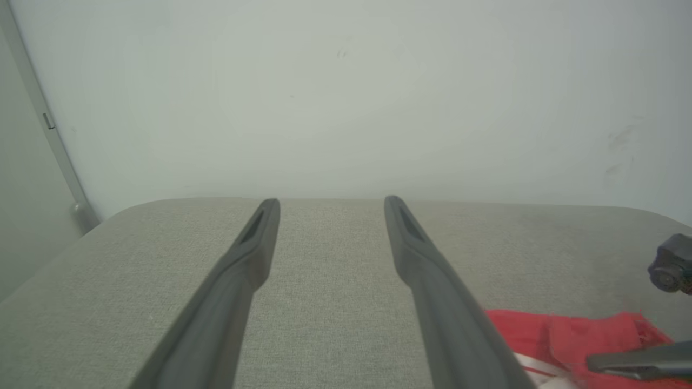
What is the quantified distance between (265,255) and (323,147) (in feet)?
1.86

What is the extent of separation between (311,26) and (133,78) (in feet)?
1.31

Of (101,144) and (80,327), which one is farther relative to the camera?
(101,144)

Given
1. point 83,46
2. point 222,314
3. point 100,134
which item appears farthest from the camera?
point 100,134

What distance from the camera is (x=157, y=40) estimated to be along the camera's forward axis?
527 mm

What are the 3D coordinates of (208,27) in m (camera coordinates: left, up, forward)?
(0.271, 0.314, 0.521)

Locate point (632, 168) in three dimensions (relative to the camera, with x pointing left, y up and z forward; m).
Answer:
(-0.802, 0.045, 0.696)

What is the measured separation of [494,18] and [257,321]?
67.5 cm

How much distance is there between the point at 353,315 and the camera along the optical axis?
0.867 ft

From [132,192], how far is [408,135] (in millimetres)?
725

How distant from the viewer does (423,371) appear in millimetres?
219

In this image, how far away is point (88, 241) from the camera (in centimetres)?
36.7

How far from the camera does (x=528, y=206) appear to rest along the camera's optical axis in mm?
501

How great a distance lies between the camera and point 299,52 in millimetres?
547

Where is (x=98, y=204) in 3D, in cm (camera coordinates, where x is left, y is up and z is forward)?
(67.0, -5.5, 69.7)

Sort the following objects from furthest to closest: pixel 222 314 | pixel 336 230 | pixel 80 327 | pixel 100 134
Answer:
pixel 100 134 → pixel 336 230 → pixel 80 327 → pixel 222 314

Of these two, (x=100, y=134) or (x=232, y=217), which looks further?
(x=100, y=134)

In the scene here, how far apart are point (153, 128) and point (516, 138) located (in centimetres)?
87.1

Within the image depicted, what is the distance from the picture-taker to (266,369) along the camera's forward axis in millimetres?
215

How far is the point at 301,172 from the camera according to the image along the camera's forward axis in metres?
0.66

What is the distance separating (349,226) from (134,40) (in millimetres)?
578

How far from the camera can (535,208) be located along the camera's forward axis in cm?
49.3
